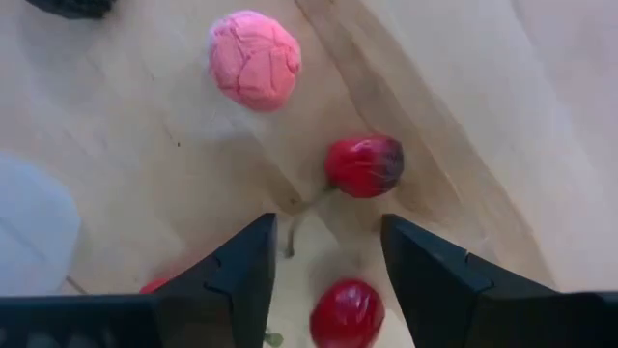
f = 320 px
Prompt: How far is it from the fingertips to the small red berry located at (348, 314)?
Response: 2.9 centimeters from the fingertips.

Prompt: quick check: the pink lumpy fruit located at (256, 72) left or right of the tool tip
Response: Hmm, left.

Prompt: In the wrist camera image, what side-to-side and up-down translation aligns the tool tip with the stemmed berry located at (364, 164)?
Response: 0.6 centimeters to the right and 2.6 centimeters up should do it.

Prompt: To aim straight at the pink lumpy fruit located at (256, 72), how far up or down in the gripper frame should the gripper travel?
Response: Moving 5.2 centimeters up aligns it.

